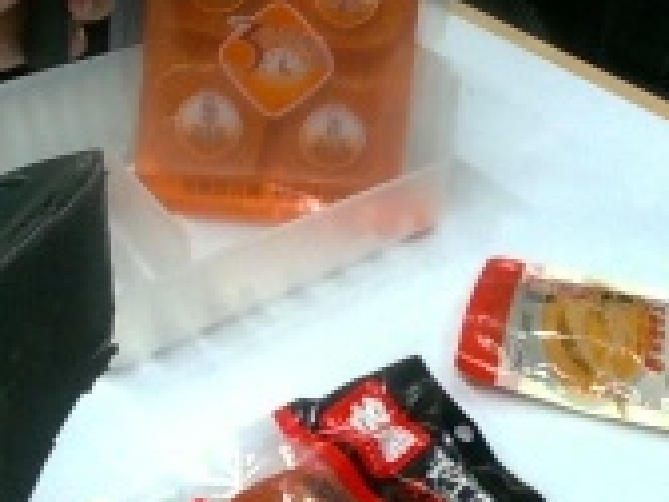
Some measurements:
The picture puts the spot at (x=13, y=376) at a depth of 7.9 cm.
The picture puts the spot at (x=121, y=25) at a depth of 47.4 cm.
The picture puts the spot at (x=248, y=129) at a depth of 47.7 cm.
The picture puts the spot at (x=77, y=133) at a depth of 48.1 cm.
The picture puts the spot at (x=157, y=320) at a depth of 40.2 cm.
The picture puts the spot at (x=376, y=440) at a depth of 36.4 cm.
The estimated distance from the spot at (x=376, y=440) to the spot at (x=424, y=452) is 2.0 cm.
